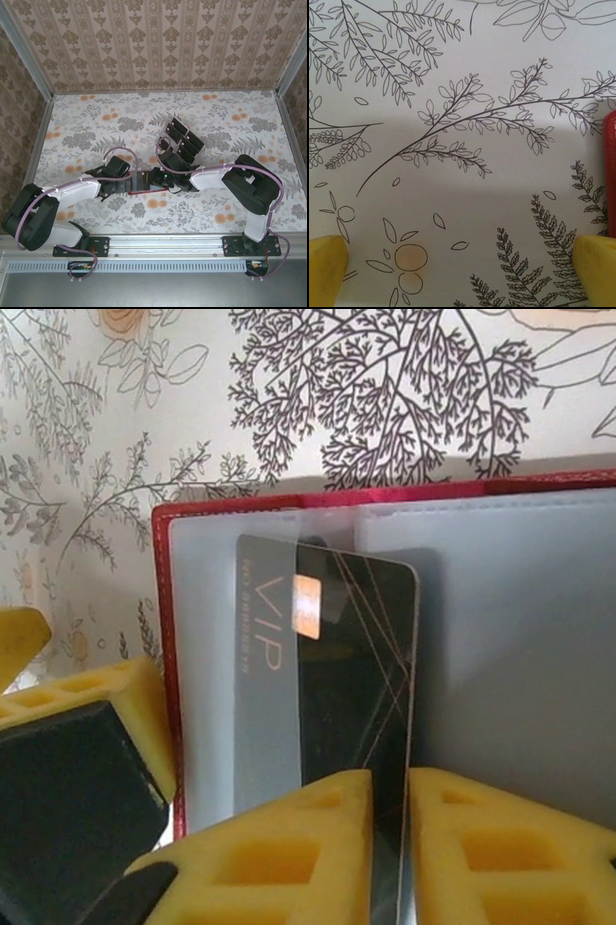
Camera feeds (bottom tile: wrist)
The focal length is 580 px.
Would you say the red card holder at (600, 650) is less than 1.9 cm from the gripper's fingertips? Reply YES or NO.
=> NO.
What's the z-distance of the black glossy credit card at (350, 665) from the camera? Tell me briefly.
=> About 10.7 cm.
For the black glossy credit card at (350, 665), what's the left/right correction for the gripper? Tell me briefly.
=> Probably 0.7 cm left.
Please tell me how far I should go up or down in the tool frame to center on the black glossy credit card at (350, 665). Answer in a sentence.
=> Shift 1.2 cm up to line up.
